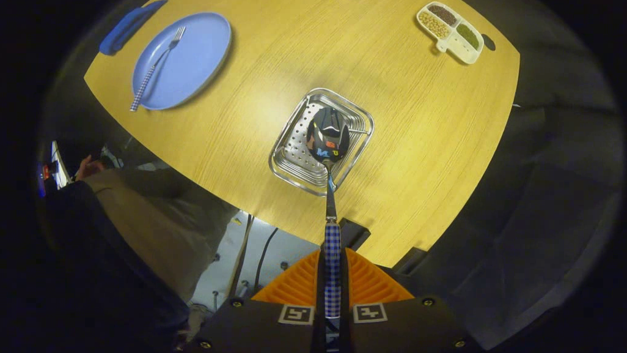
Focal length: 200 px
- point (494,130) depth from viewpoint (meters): 0.274
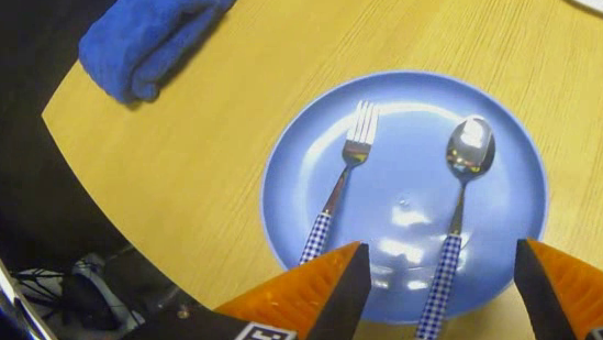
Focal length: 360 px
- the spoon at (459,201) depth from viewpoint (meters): 0.231
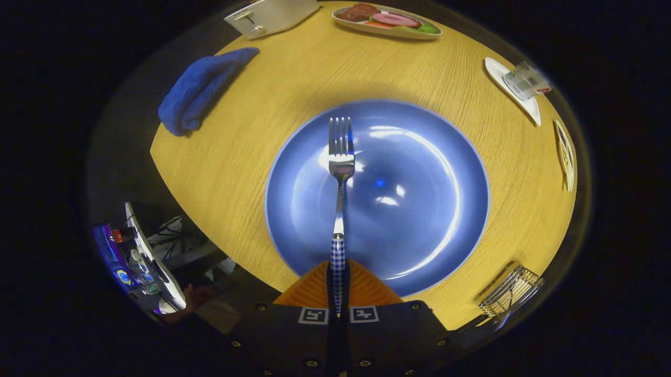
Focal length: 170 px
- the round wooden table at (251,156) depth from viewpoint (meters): 0.167
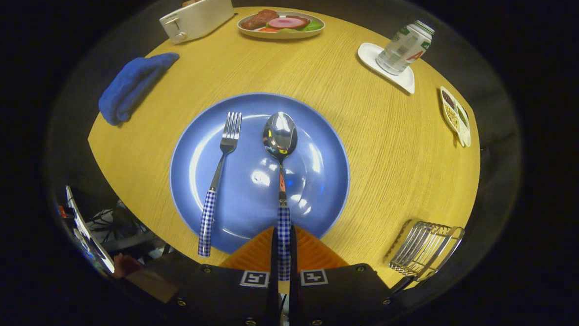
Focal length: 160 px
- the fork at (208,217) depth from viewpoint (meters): 0.139
